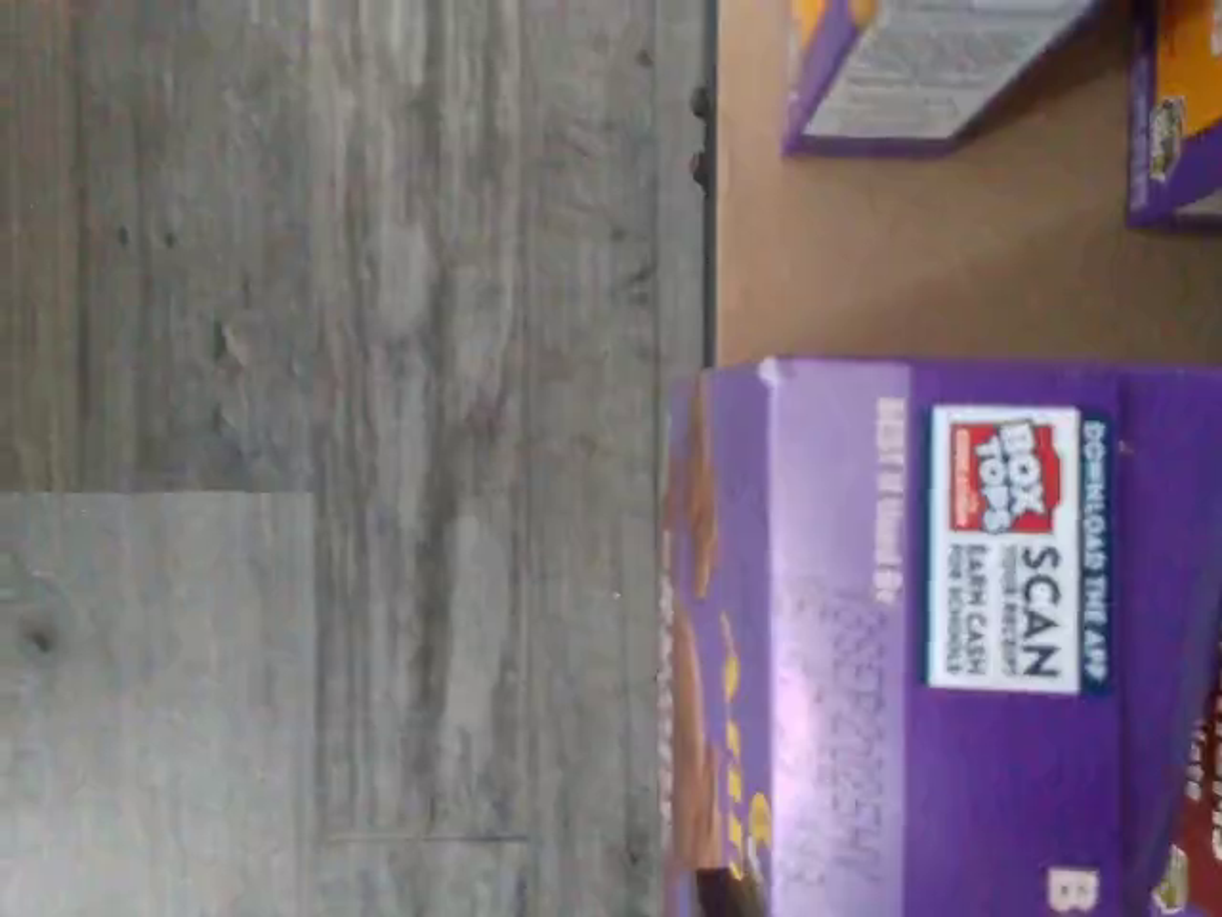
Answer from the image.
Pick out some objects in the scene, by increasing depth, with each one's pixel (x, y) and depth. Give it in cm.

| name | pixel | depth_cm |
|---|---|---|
| purple snack box | [869, 77] | 27.4 |
| purple snack box | [1177, 73] | 31.5 |

